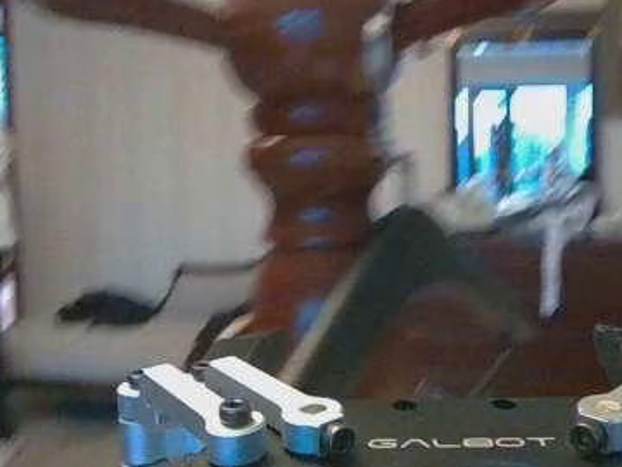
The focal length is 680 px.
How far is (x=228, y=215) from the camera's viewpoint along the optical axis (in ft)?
11.950

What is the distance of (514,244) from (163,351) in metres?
1.573

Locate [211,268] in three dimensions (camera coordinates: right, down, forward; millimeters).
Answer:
(-503, 177, 3662)

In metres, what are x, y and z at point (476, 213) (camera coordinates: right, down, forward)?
(0.716, -0.086, 2.894)

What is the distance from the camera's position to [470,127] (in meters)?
3.206

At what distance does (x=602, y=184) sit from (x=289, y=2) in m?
3.132

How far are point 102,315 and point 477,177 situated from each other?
201.5 centimetres

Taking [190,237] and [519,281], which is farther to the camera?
[190,237]

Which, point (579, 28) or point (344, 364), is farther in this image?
point (579, 28)

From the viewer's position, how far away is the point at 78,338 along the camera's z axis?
10.751ft

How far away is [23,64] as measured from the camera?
386.2 cm

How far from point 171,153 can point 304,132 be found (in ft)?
11.379

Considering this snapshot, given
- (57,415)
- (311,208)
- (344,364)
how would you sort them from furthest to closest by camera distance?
(57,415)
(311,208)
(344,364)

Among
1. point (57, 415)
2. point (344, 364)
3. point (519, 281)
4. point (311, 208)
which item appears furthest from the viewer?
point (57, 415)

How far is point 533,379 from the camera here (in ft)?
9.330

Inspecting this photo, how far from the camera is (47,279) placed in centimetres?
397.2

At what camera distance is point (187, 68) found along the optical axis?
3604 millimetres

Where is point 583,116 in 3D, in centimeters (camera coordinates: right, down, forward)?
(128.4, -54.9, 305.4)

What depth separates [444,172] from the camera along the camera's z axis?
3267 mm

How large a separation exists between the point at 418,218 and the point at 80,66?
379.0cm

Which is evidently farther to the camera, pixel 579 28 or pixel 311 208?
pixel 579 28

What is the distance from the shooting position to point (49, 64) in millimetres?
3819

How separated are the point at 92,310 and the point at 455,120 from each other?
209.0cm
